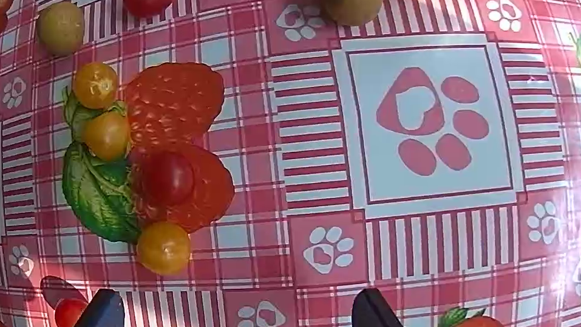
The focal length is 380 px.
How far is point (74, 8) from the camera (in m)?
0.154
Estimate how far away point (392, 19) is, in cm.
13.7
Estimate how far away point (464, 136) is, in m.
0.131
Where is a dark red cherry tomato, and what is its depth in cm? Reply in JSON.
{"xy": [166, 171], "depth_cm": 14.2}
